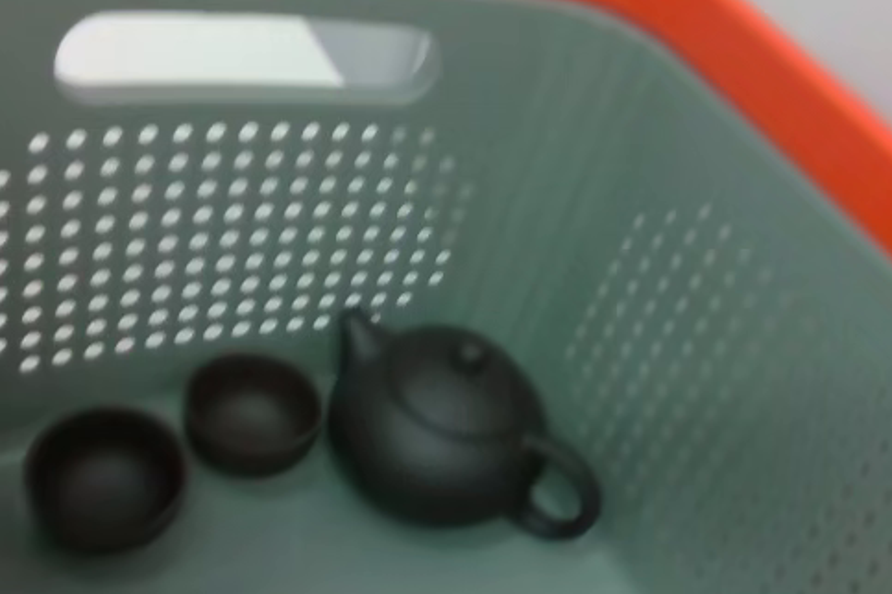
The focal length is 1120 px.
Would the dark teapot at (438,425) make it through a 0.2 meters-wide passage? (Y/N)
Y

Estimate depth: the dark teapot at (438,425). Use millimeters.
Roughly 400 millimeters.

